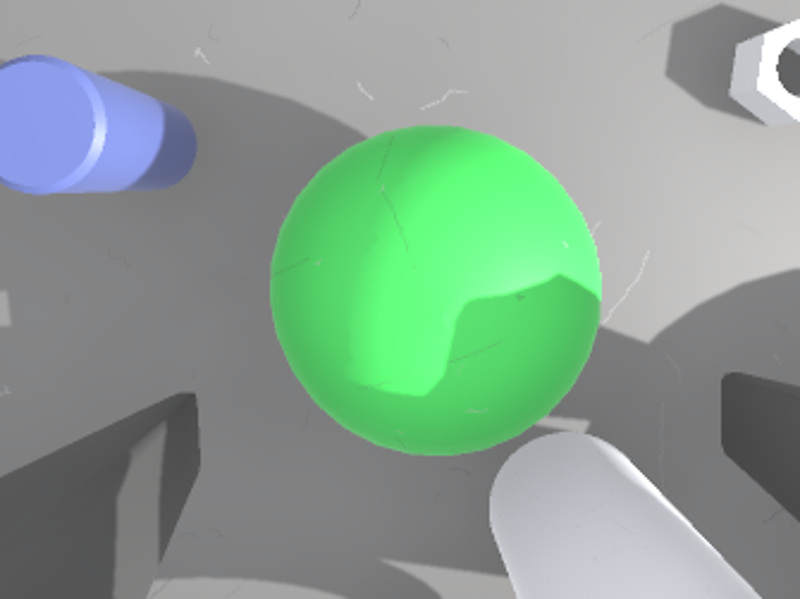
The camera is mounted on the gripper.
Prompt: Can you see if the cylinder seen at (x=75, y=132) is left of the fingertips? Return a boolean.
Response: true

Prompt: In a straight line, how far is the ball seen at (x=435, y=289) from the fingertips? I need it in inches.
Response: about 2.4 in

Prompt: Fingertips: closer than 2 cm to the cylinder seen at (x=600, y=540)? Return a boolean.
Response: false

